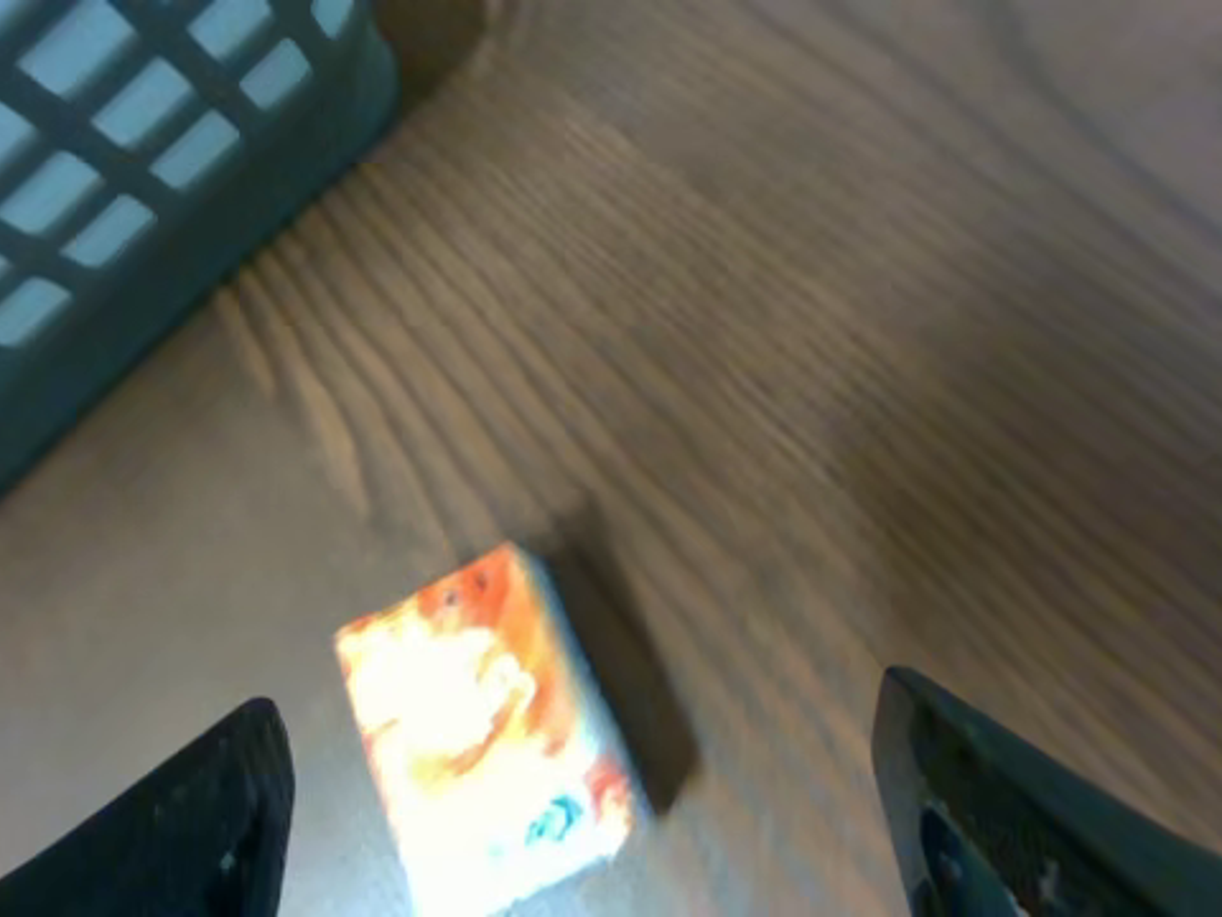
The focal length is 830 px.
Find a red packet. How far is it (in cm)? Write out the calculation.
Pixel: (490, 734)
Endpoints: (377, 783), (593, 685)
Apparent span = sqrt((593 - 377)**2 + (783 - 685)**2) = 237 px
Real span ~ 5.7 cm
Distance = focal length * real span / apparent span = 830 * 5.7 / 237 = 20.0 cm
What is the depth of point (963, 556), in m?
0.201
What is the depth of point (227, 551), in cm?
26.8
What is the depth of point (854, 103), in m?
0.250
